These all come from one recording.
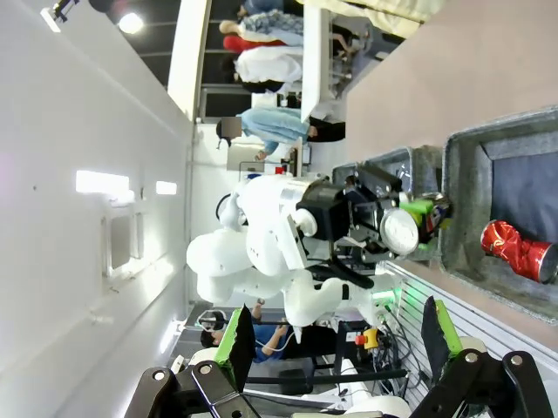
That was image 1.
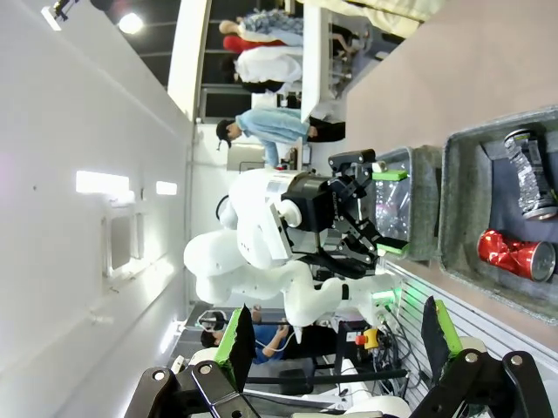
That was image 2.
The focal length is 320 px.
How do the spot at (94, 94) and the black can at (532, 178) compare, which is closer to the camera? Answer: Checking the spot at (94, 94) against the black can at (532, 178), the one with less depth is the black can at (532, 178).
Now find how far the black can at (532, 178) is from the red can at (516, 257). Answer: The vector from the red can at (516, 257) to the black can at (532, 178) has a length of 0.10 m.
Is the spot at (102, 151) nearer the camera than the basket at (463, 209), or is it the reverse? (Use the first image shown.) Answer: Between the spot at (102, 151) and the basket at (463, 209), the one closer to the camera is the basket at (463, 209).
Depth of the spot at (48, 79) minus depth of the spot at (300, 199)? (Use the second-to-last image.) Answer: Relative to the camera, the spot at (48, 79) is deeper than the spot at (300, 199) by 1.19 m.
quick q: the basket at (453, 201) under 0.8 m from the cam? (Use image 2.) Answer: Yep
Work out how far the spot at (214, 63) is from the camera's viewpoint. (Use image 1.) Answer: The camera's distance to the spot at (214, 63) comes out to 6.38 m.
